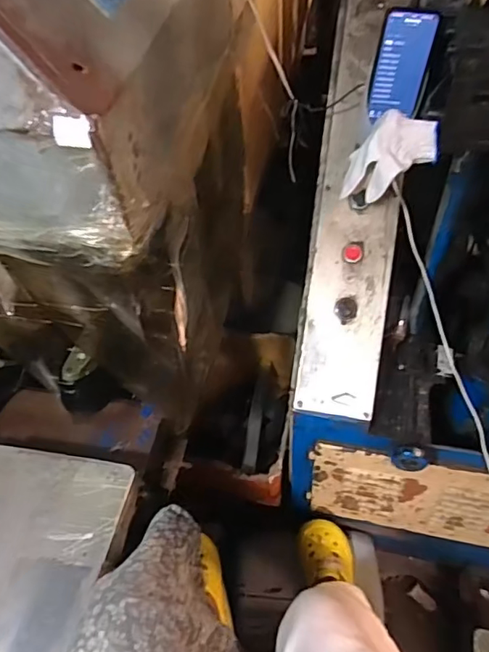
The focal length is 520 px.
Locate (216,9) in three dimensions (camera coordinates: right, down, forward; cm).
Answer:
(-4.0, -44.7, 73.6)

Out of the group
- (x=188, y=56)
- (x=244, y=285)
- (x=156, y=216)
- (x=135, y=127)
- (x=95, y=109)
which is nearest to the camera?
(x=95, y=109)

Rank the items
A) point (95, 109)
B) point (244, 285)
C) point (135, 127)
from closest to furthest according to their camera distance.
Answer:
point (95, 109)
point (135, 127)
point (244, 285)

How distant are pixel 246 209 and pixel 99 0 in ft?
2.04

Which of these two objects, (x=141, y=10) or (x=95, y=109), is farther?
(x=141, y=10)

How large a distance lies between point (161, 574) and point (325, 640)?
0.21m

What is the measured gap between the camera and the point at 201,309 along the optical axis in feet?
2.89

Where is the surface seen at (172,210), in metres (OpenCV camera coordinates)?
(-0.086, -0.138, 0.620)

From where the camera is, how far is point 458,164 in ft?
2.30

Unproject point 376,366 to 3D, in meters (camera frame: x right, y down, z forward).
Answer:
(0.215, 0.066, 0.850)

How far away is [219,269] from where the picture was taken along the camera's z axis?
93.7 centimetres

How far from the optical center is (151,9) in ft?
1.81

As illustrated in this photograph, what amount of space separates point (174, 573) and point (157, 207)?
1.369ft

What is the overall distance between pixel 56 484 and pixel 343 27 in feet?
2.74

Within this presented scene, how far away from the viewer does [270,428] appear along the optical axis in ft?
3.93

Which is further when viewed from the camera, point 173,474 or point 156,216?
point 173,474

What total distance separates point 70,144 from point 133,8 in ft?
0.62

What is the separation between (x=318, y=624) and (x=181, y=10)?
0.74m

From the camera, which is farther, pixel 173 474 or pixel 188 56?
pixel 173 474

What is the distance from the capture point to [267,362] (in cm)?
132.0

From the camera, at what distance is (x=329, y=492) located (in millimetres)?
1064

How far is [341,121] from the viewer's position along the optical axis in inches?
33.42

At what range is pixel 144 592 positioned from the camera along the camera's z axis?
0.52m
